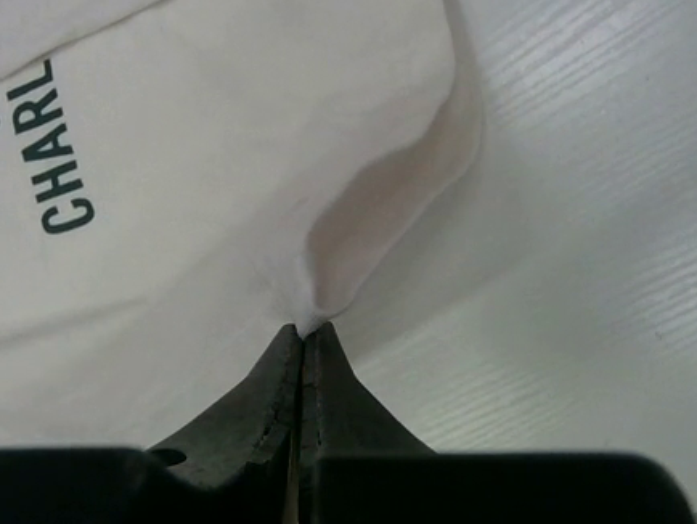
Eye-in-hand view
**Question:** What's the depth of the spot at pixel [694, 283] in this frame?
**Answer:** Close to 23.2 centimeters.

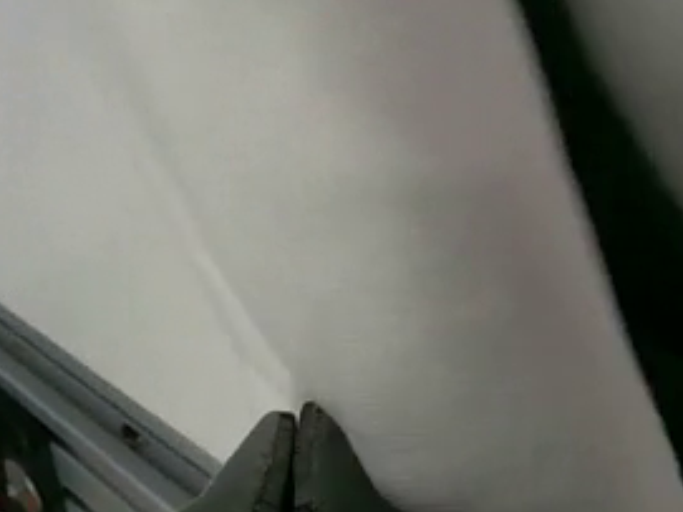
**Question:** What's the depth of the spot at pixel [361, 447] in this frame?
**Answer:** Close to 12.1 centimeters.

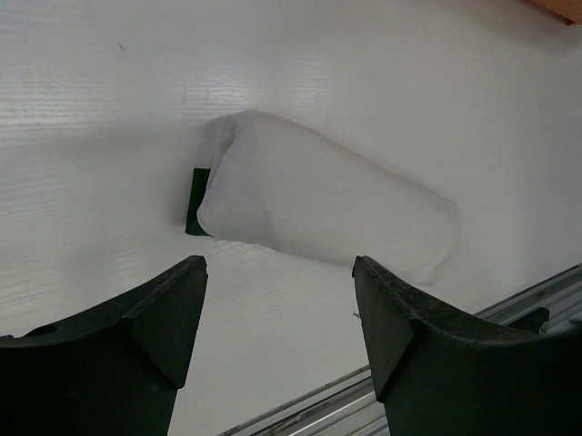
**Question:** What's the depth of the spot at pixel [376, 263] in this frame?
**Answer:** Close to 12.9 centimeters.

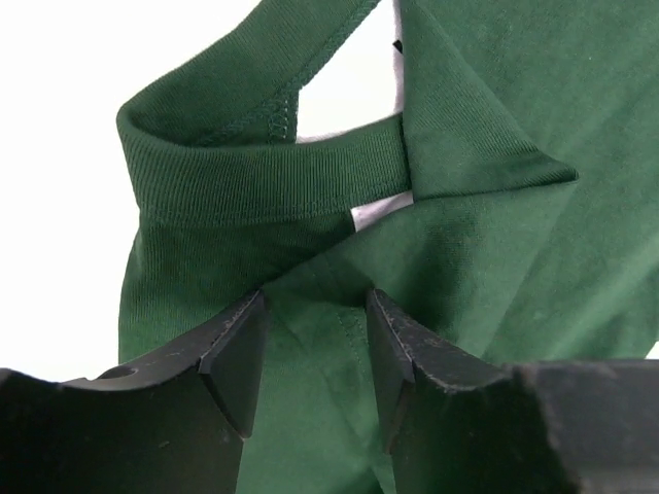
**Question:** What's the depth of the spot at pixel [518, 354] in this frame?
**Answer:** Close to 17.6 centimeters.

